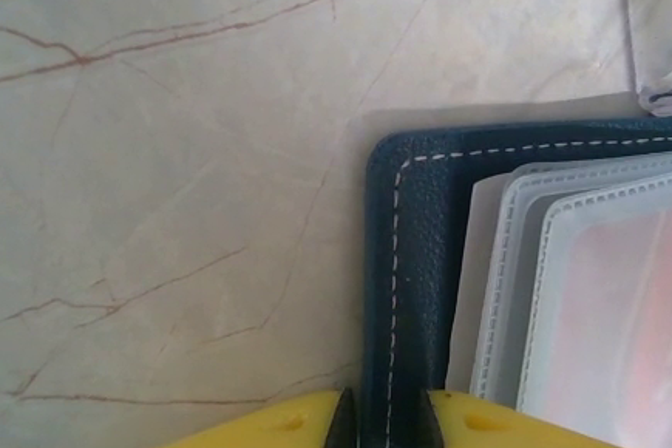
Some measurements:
side offset from the jaws to the wallet seen at (x=422, y=175) (m; use signs: + is right) = +0.005
the wallet seen at (x=422, y=175) forward distance from tips along the approach axis (m) = 0.006
Wrist camera up/down from the tool axis toward the wallet seen at (x=422, y=175) = up
